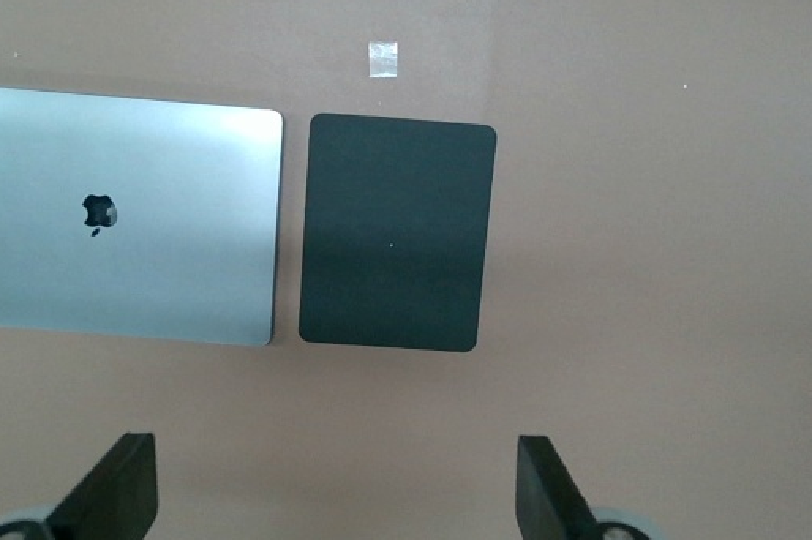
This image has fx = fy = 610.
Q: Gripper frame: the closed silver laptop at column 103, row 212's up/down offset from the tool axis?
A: Jog 3.5 centimeters up.
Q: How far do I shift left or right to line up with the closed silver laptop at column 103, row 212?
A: About 22.8 centimeters to the left, I think.
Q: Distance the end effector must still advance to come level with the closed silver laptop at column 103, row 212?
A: 37.2 centimeters ahead.
